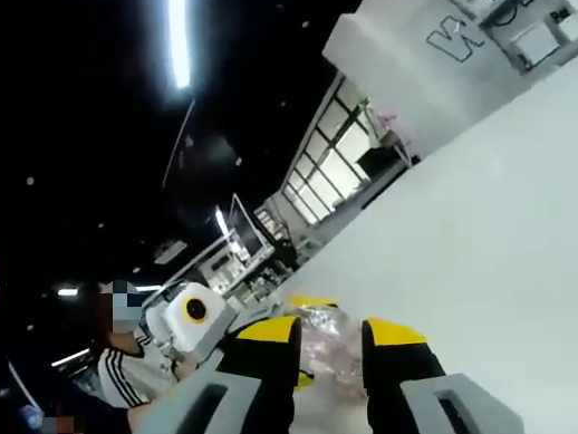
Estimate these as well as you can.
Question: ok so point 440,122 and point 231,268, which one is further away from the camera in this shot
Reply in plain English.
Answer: Point 231,268, by depth.

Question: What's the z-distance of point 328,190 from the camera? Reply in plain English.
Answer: Close to 5.32 m.

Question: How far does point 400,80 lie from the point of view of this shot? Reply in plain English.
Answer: Around 2.08 m.

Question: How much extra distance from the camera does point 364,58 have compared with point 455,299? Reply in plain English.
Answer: 2.04 m farther.

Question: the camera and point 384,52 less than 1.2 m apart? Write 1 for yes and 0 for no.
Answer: 0

